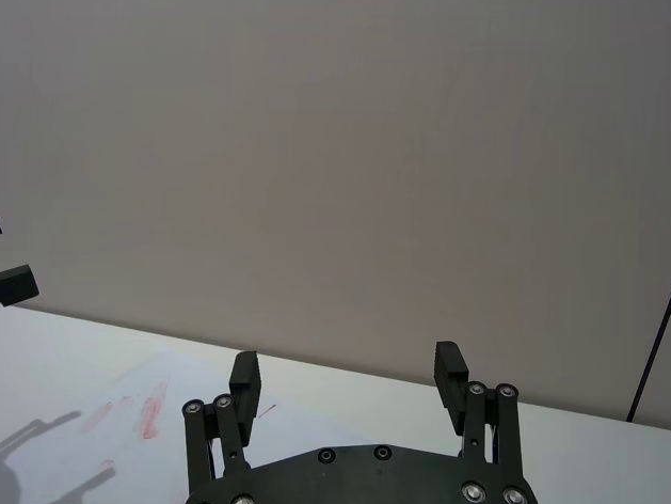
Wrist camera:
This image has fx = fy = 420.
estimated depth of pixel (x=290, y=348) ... 0.476 m.
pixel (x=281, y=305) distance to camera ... 0.456 m.
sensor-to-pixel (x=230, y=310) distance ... 0.474 m.
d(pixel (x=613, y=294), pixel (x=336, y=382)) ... 0.276 m.
